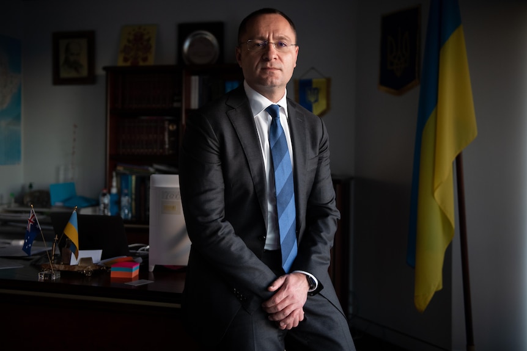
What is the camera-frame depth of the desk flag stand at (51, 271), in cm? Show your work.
Edge pixels: (31, 204), (40, 280)
Physical size across the line of sight: about 29.7 cm
Size in the image = sqrt((40 - 31)^2 + (280 - 204)^2) = 77 px
Focal length: about 480 px
Distance from the camera = focal length * physical size / size in the image = 480 * 29.7 / 77 = 185.1 cm
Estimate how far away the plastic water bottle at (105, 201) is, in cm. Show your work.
Edge pixels: (104, 188), (104, 215)
Physical size across the line of sight: about 22.3 cm
Size in the image = 215 - 188 = 27 px
Distance from the camera = focal length * physical size / size in the image = 480 * 22.3 / 27 = 396.4 cm
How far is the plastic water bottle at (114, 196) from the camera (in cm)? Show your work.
Edge pixels: (114, 170), (114, 215)
Physical size across the line of sight: about 37.6 cm
Size in the image = 215 - 170 = 45 px
Distance from the camera = focal length * physical size / size in the image = 480 * 37.6 / 45 = 401.1 cm
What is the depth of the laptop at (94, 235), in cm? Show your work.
Edge pixels: (54, 233), (127, 239)
Physical size across the line of sight: about 31.2 cm
Size in the image = sqrt((127 - 54)^2 + (239 - 233)^2) = 73 px
Distance from the camera = focal length * physical size / size in the image = 480 * 31.2 / 73 = 205.2 cm
